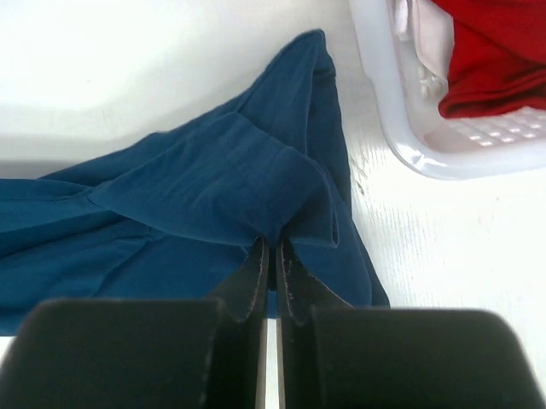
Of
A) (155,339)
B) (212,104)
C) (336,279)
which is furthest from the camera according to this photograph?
(212,104)

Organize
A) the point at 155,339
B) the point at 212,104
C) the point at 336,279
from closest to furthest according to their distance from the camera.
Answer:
1. the point at 155,339
2. the point at 336,279
3. the point at 212,104

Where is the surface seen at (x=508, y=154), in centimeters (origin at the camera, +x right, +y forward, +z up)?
(11.8, 17.1, 2.4)

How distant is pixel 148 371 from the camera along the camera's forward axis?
0.030m

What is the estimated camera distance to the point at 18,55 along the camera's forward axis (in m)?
0.335

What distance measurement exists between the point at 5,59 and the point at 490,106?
439 mm

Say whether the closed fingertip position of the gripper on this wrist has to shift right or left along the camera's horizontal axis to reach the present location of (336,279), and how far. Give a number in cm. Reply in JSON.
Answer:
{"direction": "right", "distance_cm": 4.9}

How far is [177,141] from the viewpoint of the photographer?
0.304 metres

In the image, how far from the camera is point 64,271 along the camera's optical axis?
1.091 feet

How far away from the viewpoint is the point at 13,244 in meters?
0.335

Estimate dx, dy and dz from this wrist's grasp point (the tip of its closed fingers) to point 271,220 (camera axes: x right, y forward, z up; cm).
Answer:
(-0.1, 1.2, 0.9)

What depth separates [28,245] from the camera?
1.104ft

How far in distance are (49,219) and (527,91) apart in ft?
1.317

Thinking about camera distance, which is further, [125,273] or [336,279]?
[125,273]

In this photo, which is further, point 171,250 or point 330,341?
point 171,250

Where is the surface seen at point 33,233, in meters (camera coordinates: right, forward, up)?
(-0.243, 0.330, -0.031)

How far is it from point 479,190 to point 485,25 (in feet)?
0.431

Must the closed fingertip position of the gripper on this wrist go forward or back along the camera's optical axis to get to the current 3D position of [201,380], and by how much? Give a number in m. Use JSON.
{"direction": "back", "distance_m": 0.115}

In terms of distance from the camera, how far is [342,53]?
29.8cm

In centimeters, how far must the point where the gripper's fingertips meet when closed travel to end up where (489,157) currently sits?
12.0

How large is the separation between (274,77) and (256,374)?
0.246 m

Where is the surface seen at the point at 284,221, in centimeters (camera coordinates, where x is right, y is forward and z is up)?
(0.4, 15.6, -0.9)

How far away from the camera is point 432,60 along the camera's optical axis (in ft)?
0.777

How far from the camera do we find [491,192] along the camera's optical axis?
286mm

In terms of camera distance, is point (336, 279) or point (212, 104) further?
point (212, 104)

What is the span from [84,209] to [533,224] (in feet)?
1.310

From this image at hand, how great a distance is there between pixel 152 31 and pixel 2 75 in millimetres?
169
